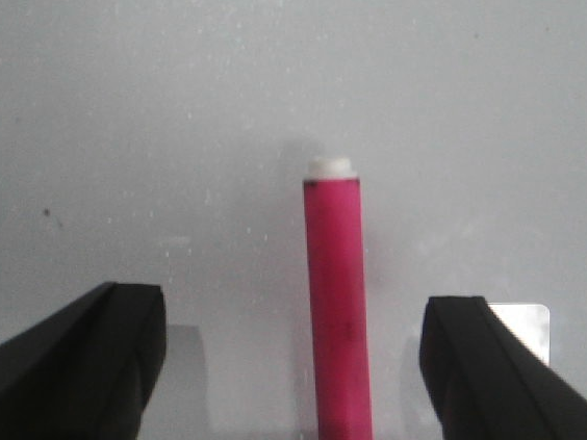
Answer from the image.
Can you tell me which is farther away, pixel (122, 342) or pixel (237, 78)? Reply in plain English.
Answer:
Of pixel (122, 342) and pixel (237, 78), the one sitting further away is pixel (237, 78).
From the camera, how far is pixel (172, 145)? Reply in plain English.
Answer:
Relative to the camera, pixel (172, 145) sits at a depth of 14.5 cm.
Checking: how far is pixel (171, 264) from my camera right now? Reply in plain English.
Answer:
The range from the camera to pixel (171, 264) is 14.7 cm.
What's the range from the camera to pixel (179, 433)? Reply in plain English.
Answer:
Pixel (179, 433) is at a depth of 15.0 cm.
